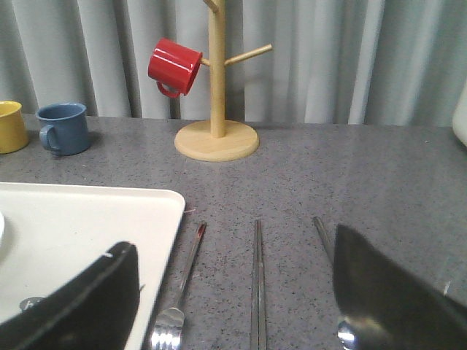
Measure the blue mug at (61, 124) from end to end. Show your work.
True size: about 9.1 cm
Opposite edges: (59, 103), (66, 155)
Size in the image = sqrt((66 - 59)^2 + (155 - 103)^2) = 52 px
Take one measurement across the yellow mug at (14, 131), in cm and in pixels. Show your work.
True size: about 8.4 cm
Opposite edges: (14, 101), (14, 151)
Size in the image = 151 - 101 = 50 px
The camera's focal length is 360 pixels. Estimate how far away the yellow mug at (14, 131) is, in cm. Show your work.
Distance from the camera = focal length * true size / size in the image = 360 * 8.4 / 50 = 60.5 cm
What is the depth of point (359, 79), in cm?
66.4
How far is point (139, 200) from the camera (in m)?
0.478
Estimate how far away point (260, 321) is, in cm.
32.5
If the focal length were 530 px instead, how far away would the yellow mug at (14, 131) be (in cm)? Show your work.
Distance from the camera = focal length * true size / size in the image = 530 * 8.4 / 50 = 89.0 cm
